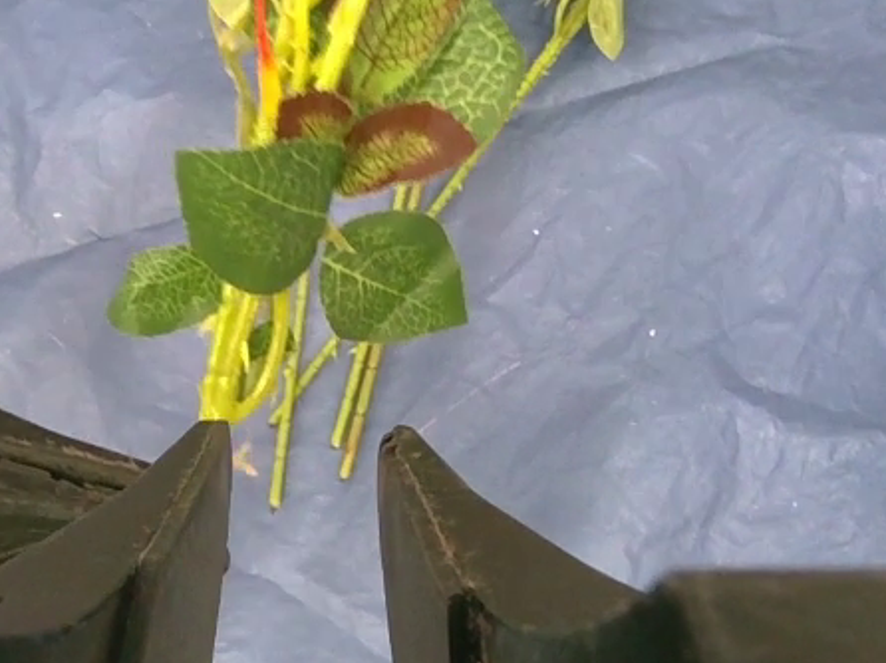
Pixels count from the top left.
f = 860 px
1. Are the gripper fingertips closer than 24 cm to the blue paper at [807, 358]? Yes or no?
no
